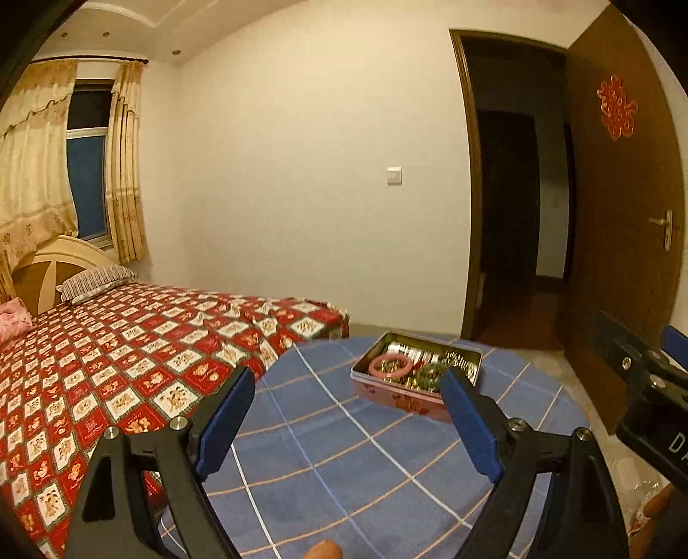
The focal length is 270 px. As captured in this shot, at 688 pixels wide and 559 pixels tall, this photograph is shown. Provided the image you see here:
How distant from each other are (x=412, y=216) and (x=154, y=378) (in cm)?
141.8

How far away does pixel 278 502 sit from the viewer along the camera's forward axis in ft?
0.752

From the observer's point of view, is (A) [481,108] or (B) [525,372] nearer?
(B) [525,372]

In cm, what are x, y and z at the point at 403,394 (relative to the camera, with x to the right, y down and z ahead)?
(8.5, 14.8, 37.2)

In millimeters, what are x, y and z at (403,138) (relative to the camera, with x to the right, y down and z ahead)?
(325, -895, 1288)

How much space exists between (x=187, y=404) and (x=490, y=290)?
2871 mm

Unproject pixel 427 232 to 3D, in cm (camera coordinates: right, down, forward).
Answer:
(46.2, -36.3, 143.7)

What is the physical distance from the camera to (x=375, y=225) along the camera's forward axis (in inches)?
59.99

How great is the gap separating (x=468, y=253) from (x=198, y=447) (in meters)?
1.556

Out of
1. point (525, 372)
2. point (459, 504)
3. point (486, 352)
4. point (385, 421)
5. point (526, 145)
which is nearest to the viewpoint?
point (459, 504)

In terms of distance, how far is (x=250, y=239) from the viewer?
1.850 metres

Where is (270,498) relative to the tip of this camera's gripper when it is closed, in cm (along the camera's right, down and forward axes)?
(-8.9, 20.2, 10.3)

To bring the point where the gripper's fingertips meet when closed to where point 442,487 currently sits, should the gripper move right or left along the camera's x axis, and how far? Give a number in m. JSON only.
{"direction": "right", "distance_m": 0.114}

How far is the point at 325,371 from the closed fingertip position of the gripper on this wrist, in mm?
373

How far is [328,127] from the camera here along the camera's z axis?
4.584 feet

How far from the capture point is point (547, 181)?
220.2 centimetres

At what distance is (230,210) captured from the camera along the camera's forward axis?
5.988ft

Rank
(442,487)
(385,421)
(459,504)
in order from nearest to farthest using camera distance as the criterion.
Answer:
(459,504), (442,487), (385,421)

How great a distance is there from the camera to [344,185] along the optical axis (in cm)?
150.1

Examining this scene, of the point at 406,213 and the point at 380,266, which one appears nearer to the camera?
the point at 406,213

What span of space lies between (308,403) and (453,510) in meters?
0.278

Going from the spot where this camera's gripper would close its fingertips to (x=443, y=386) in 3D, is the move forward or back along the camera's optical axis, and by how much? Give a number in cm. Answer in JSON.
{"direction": "back", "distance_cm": 2.7}

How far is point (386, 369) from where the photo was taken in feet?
1.479

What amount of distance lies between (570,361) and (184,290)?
230.9cm

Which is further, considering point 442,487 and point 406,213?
point 406,213

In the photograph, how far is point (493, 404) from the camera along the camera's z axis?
7.8 cm

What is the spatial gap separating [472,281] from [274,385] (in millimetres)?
1350
